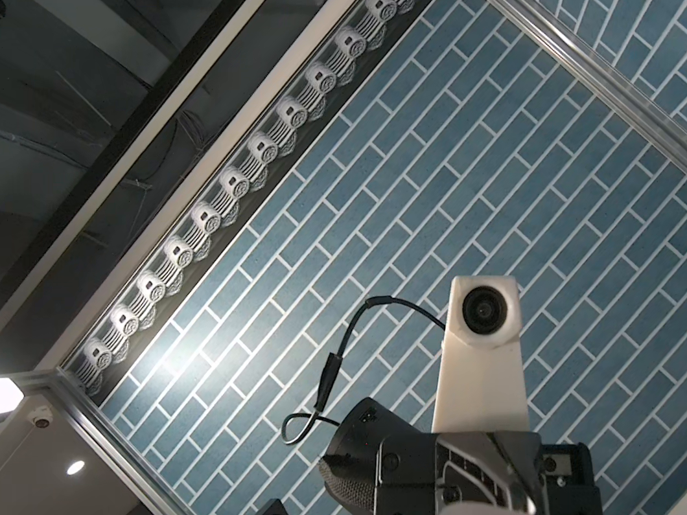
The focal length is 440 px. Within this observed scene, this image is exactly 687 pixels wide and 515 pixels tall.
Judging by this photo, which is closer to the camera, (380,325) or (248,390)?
(380,325)

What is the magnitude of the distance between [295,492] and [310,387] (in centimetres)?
17.3

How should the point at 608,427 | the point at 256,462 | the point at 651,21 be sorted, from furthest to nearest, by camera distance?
the point at 256,462
the point at 608,427
the point at 651,21

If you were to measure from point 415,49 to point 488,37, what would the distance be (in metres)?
0.128

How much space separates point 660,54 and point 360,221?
51.5 centimetres

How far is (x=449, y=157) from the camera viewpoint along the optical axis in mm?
756

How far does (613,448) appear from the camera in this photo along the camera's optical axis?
626 mm

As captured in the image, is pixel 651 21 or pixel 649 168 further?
pixel 649 168

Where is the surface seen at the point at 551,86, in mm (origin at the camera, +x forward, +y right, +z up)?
(721, 359, 271)

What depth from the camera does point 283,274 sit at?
2.668 feet

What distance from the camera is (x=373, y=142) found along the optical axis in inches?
31.31

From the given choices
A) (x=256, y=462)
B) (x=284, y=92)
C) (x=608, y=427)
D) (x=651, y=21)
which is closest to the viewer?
(x=651, y=21)

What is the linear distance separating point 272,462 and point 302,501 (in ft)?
0.270

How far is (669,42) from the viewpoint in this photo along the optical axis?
0.554 m

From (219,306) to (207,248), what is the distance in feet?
0.330

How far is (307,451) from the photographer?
0.767 m

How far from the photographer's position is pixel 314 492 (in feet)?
2.481

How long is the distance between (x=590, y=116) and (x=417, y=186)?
313 millimetres

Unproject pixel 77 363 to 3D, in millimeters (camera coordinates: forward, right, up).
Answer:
(912, -476, -191)

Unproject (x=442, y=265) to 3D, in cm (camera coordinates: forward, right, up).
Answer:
(73.6, 17.6, -1.6)

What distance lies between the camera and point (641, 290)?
0.643 m

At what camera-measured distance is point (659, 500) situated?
591 mm
